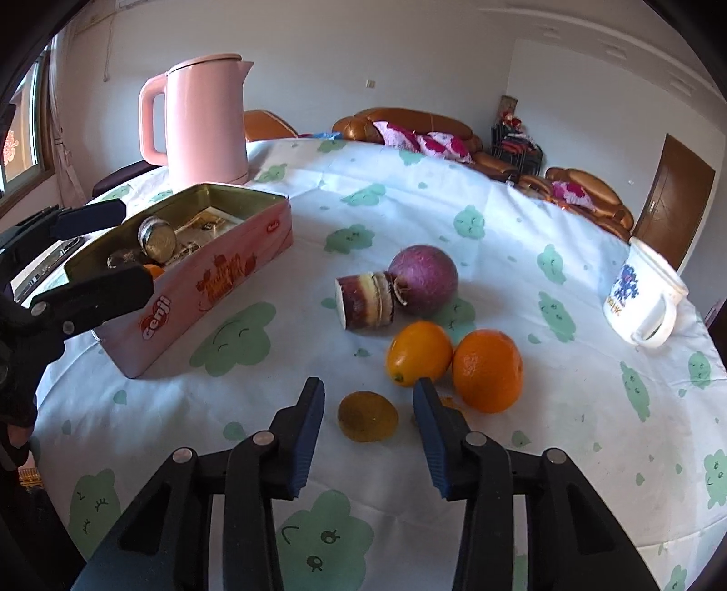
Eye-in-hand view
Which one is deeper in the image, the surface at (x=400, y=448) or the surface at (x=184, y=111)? the surface at (x=184, y=111)
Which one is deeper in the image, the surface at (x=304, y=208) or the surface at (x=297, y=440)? the surface at (x=304, y=208)
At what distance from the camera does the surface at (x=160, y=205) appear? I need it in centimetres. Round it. roughly 23 cm
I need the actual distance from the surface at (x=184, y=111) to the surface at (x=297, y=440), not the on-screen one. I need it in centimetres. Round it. roughly 44 cm
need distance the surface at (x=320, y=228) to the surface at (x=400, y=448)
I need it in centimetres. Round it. roughly 23 cm
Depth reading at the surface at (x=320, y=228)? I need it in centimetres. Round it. roughly 28 cm
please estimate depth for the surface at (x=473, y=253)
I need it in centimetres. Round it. roughly 29 cm
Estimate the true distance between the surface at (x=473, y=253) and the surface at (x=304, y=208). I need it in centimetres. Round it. roughly 21 cm
